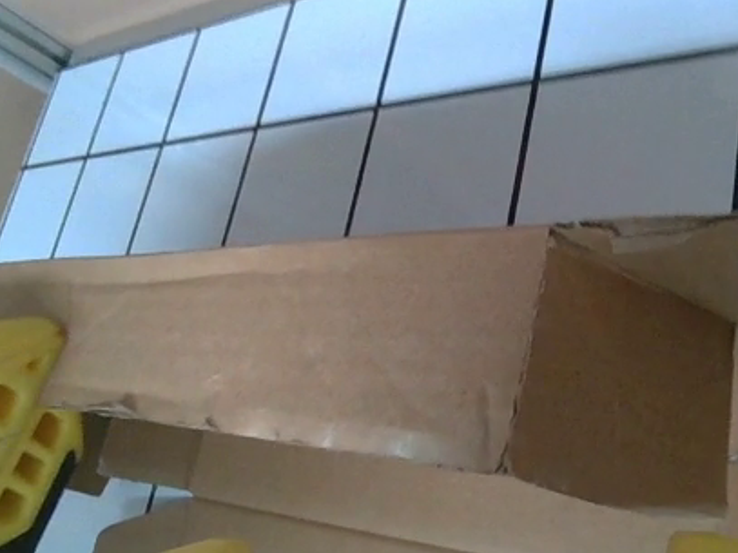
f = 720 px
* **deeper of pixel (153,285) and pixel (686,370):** pixel (153,285)
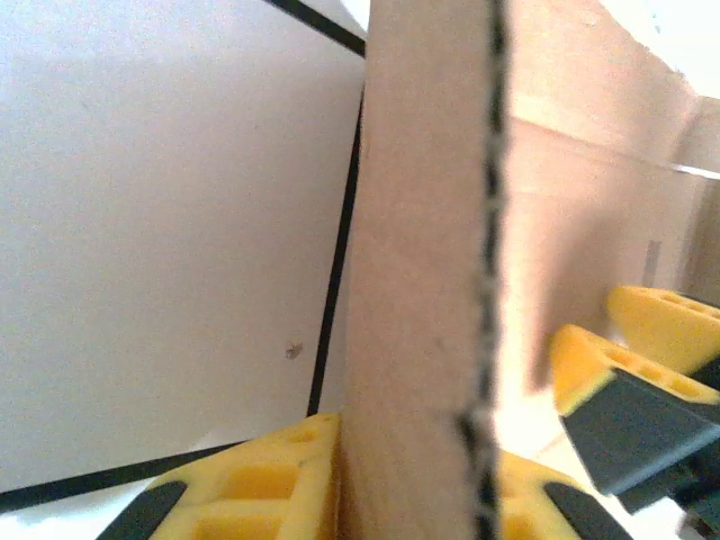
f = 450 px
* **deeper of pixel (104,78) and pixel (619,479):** pixel (619,479)
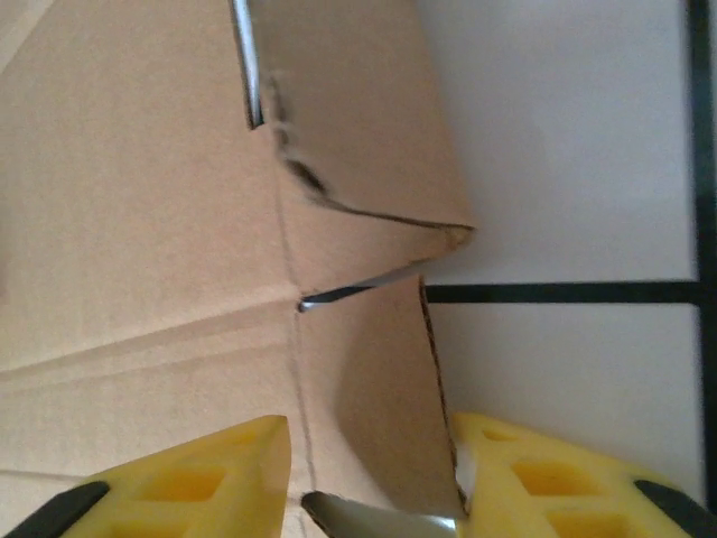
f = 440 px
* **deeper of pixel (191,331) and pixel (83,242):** pixel (83,242)
